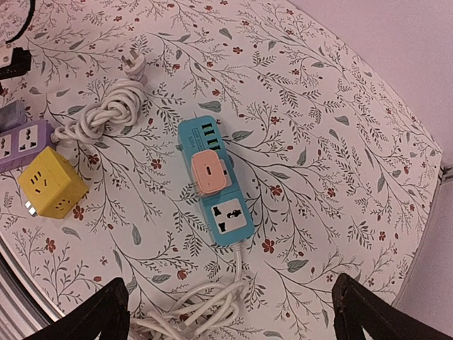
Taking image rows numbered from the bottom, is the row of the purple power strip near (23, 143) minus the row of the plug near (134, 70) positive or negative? Negative.
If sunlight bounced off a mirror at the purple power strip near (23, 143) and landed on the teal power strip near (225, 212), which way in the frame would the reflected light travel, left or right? Right.
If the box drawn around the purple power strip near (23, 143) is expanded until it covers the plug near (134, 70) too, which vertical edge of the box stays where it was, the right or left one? Left.
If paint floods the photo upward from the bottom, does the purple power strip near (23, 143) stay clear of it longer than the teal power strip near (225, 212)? Yes.
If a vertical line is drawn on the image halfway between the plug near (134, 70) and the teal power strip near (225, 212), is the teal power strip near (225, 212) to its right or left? Right.
